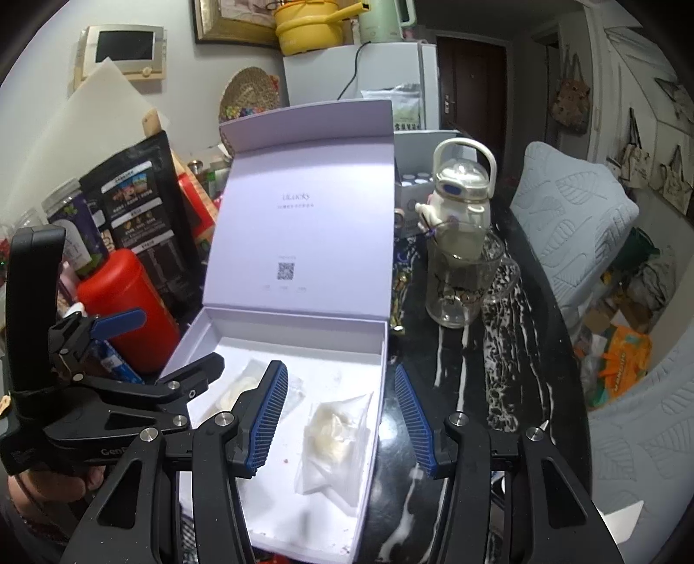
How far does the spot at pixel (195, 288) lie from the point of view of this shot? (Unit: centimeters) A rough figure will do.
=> 37 centimeters
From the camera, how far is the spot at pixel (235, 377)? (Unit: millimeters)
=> 283 millimeters
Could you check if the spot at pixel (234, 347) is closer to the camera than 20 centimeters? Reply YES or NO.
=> NO
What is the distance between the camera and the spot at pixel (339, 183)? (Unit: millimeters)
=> 284 millimeters
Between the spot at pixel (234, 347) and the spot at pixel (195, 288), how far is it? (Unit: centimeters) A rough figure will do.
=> 13 centimeters
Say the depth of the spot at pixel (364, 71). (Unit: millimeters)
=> 614 millimeters
